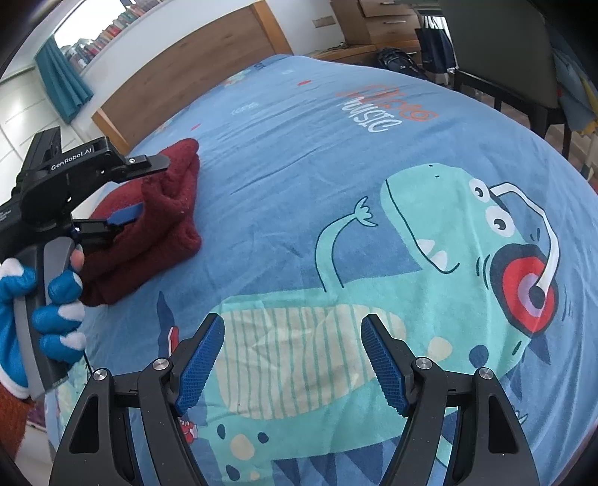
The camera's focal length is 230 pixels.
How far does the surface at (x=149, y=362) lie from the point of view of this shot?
About 17.6 centimeters
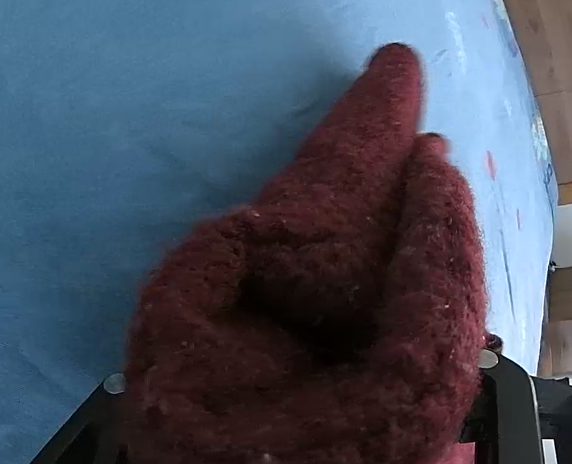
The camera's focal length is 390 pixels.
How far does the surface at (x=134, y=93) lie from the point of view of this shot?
About 14.0 centimeters
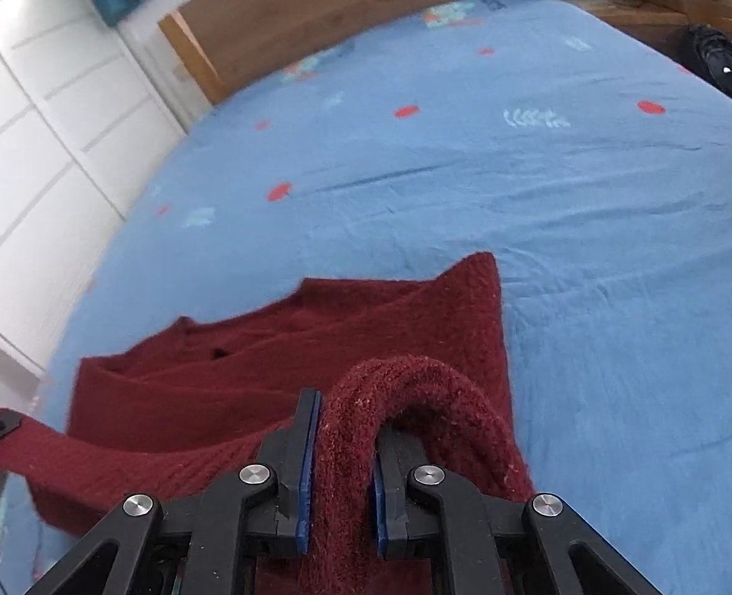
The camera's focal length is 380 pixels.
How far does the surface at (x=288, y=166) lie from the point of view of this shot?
About 60.2 centimeters
